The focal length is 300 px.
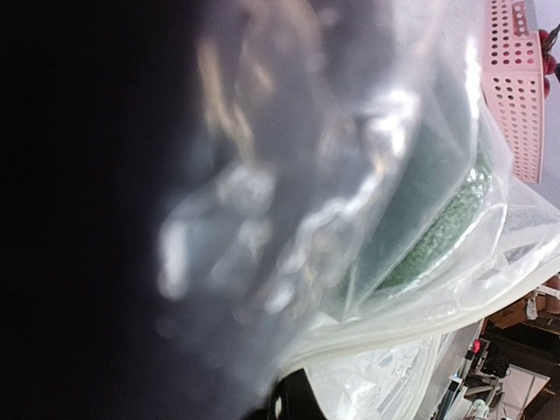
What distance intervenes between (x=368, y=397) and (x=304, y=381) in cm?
19.8

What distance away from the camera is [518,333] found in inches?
118.77

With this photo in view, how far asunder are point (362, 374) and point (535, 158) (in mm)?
420

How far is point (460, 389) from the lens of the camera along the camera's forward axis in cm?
77.3

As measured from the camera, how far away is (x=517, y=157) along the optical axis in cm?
36.8

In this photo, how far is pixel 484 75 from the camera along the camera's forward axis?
10.77 inches

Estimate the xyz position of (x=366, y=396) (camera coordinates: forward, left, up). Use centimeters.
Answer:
(20.7, -7.4, -15.9)

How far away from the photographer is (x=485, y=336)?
3290 mm

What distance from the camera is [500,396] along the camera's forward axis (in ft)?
4.888

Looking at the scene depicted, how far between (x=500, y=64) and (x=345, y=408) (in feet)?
1.263

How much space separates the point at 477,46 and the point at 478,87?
53 millimetres

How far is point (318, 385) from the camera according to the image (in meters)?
0.149

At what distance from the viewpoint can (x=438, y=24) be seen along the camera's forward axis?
19.0 centimetres

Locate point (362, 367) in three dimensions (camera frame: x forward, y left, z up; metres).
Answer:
(0.184, -0.060, -0.114)

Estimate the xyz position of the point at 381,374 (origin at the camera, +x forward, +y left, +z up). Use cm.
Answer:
(21.6, -8.9, -14.4)

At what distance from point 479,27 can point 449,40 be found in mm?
134

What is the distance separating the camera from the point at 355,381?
18.2cm
